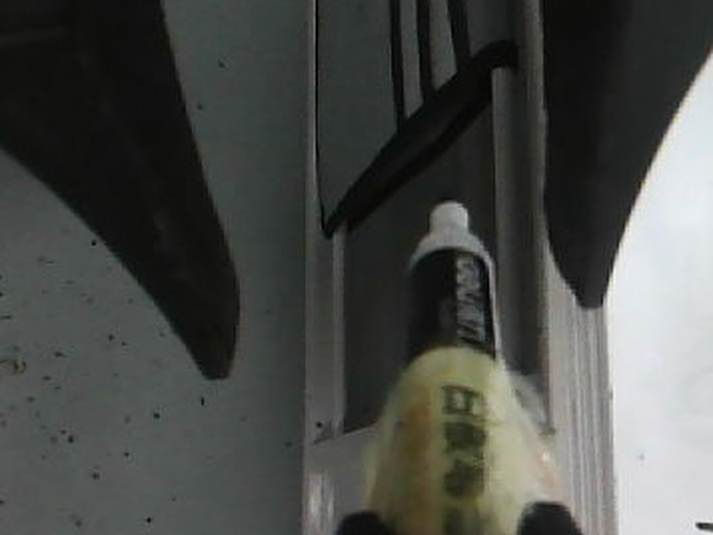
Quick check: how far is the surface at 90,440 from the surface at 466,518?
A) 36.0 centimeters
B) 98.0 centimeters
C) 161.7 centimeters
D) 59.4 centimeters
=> B
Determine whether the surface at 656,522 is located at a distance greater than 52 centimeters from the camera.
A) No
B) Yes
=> A
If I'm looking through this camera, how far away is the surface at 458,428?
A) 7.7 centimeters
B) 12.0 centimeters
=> B
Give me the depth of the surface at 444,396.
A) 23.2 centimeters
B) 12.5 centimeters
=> B
